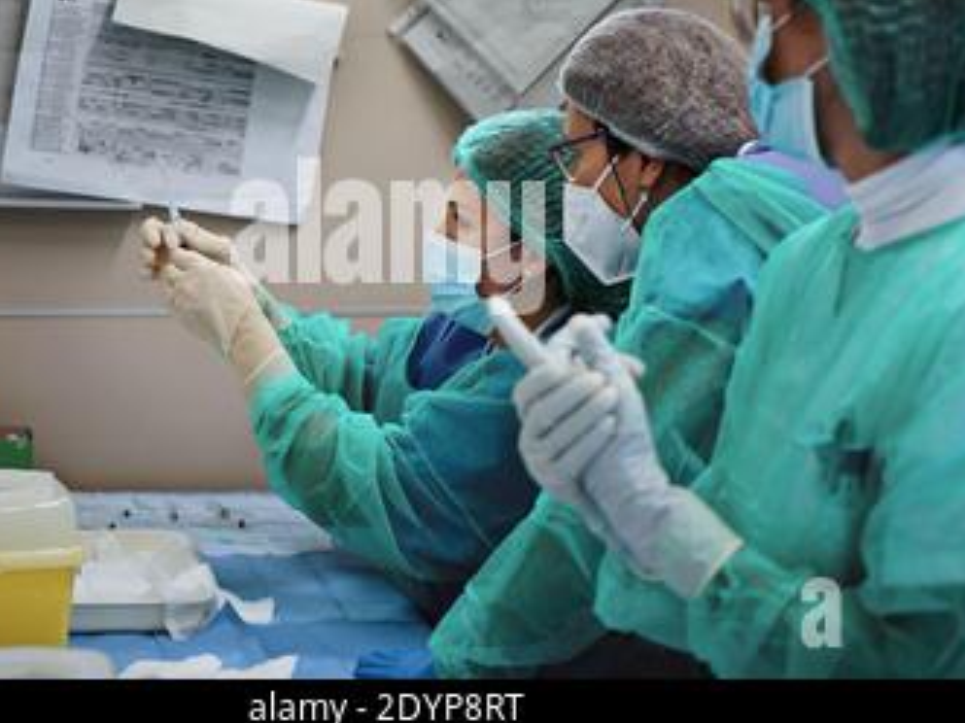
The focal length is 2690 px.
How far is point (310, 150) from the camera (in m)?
3.533
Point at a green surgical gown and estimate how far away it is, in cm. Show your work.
Position in the image: (674, 389)
Endpoints: (488, 674), (774, 167)
Apparent size = √((774 - 488)² + (674 - 167)²) = 582 px
Real size ≈ 54.0 cm
Distance = focal length · real size / apparent size = 2690 · 54.0 / 582 = 249.6 cm
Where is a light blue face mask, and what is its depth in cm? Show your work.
Position in the image: (782, 100)
Endpoints: (762, 16), (800, 155)
Apparent size = √((800 - 762)² + (155 - 16)²) = 144 px
Real size ≈ 12.1 cm
Distance = focal length · real size / apparent size = 2690 · 12.1 / 144 = 226.0 cm
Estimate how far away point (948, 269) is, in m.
2.129
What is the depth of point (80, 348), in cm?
314.4
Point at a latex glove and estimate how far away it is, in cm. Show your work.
Position in the image: (616, 462)
Endpoints: (555, 342), (701, 590)
Apparent size = √((701 - 555)² + (590 - 342)²) = 288 px
Real size ≈ 22.8 cm
Distance = focal length · real size / apparent size = 2690 · 22.8 / 288 = 213.0 cm
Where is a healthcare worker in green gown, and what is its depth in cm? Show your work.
Position in the image: (669, 316)
Endpoints: (546, 671), (715, 30)
Apparent size = √((715 - 546)² + (671 - 30)²) = 663 px
Real size ≈ 62.3 cm
Distance = focal length · real size / apparent size = 2690 · 62.3 / 663 = 252.8 cm
